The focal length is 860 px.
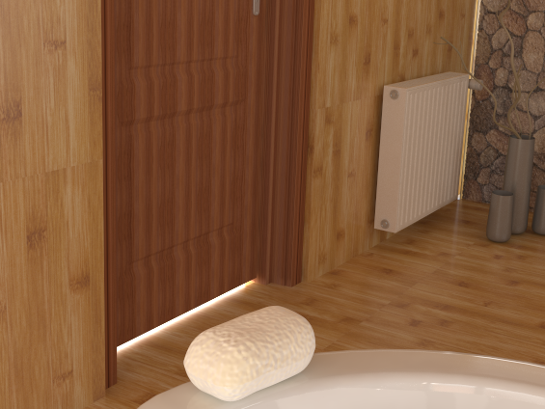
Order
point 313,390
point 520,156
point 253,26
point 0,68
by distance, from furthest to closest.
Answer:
point 520,156, point 253,26, point 0,68, point 313,390

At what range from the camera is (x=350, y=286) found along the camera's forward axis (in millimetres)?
3183

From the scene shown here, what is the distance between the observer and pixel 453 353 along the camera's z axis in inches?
43.5

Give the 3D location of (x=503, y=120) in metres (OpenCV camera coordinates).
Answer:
(1.15, -0.42, 4.16)

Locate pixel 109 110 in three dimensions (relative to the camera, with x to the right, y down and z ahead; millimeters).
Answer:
(-411, -240, 2221)

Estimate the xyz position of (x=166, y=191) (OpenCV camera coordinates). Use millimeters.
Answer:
(-323, -41, 2677)

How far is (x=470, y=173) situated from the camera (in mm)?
4324

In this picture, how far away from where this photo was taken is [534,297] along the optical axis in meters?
3.13

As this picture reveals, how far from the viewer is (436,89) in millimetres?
3572

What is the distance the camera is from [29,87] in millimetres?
1966

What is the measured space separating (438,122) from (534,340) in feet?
3.95

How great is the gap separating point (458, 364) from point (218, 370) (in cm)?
32

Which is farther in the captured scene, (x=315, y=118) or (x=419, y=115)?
(x=419, y=115)

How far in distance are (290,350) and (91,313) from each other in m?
1.38

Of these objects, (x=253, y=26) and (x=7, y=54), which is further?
(x=253, y=26)

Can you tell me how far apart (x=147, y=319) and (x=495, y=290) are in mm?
1311

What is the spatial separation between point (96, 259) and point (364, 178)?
1.46m

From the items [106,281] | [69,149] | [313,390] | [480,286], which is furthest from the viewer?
[480,286]

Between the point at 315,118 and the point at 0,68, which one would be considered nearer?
the point at 0,68

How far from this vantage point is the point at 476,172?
4307 mm

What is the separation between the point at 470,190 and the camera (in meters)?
4.35

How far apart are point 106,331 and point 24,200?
0.51 metres

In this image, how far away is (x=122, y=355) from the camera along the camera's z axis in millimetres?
2617
